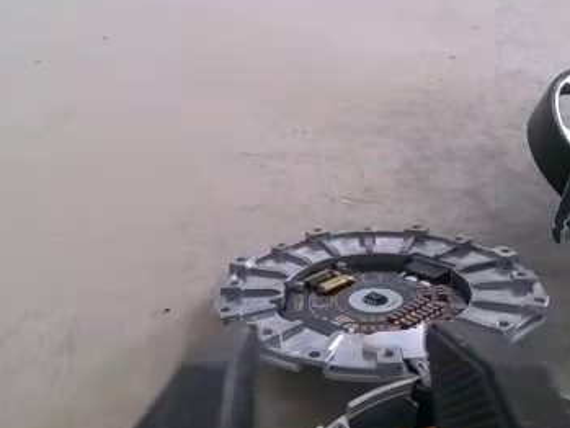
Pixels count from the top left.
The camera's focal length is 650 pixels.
<question>Camera-to-ribbed grey disc at [382, 299] range?</question>
<answer>177 millimetres</answer>
<question>Camera-to-spot at pixel [249, 7] range?</question>
<answer>420 millimetres</answer>
<question>Camera-to-spot at pixel [258, 156] range?</question>
<answer>264 millimetres</answer>
<question>Camera-to-spot at pixel [46, 286] range?</question>
<answer>196 millimetres</answer>
<question>Camera-to-spot at pixel [405, 319] range?</question>
<answer>168 millimetres</answer>
<question>Camera-to-spot at pixel [479, 353] range?</question>
<answer>80 millimetres</answer>
